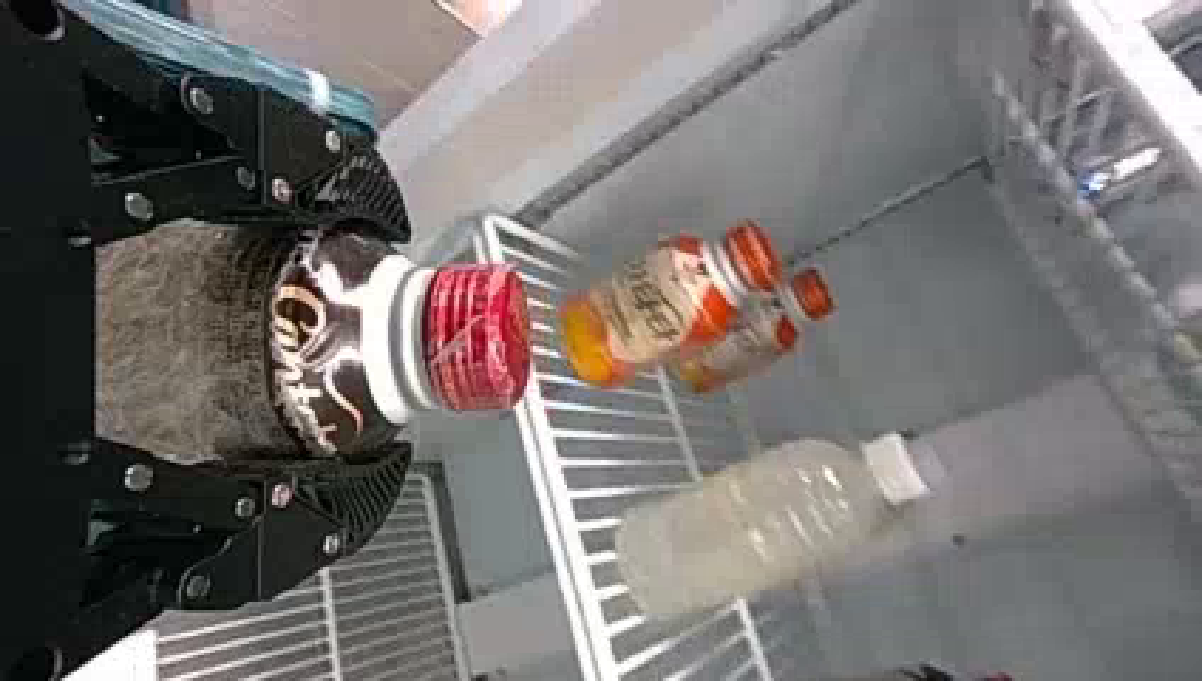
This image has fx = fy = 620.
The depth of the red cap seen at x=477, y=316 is 6.1 in.
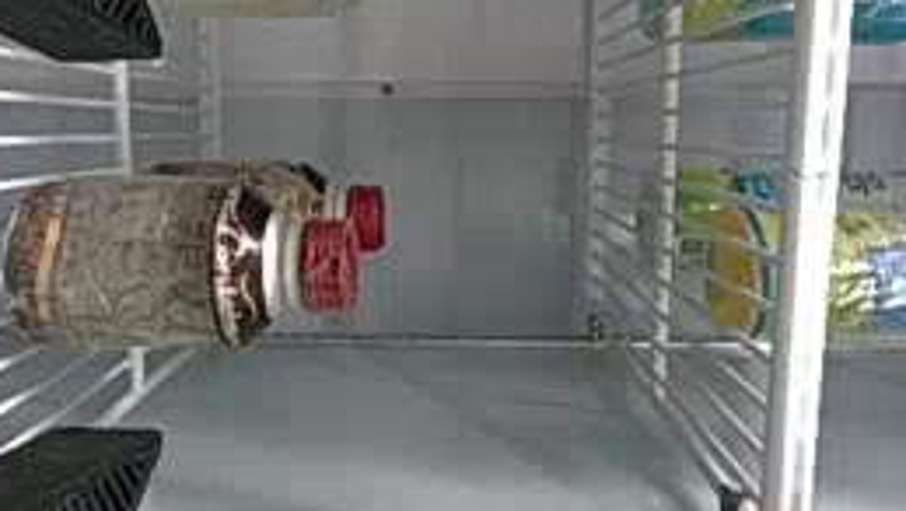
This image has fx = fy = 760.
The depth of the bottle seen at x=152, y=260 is 11.0 in.
